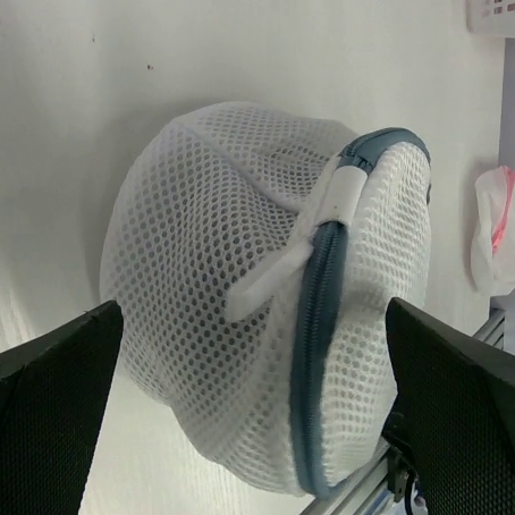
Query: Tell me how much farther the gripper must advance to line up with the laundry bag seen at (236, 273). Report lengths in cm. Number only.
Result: 0.6
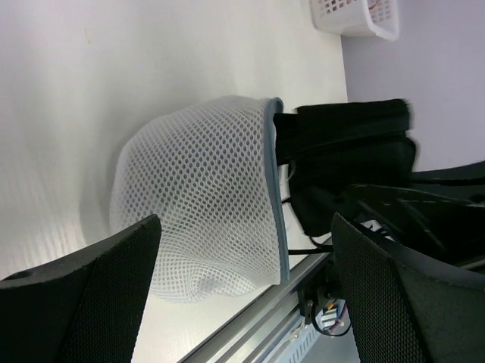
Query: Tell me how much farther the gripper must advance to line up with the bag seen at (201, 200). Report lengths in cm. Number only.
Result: 3.7
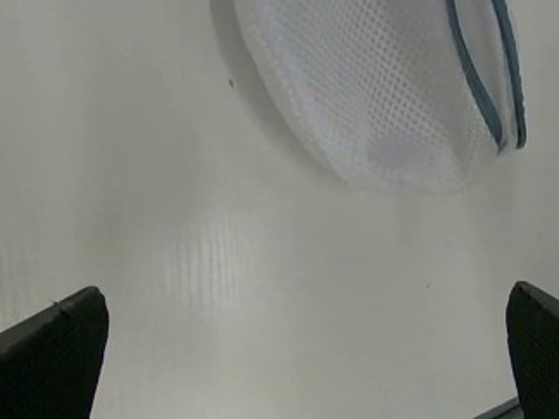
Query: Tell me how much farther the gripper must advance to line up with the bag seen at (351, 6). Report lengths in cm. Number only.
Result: 16.0
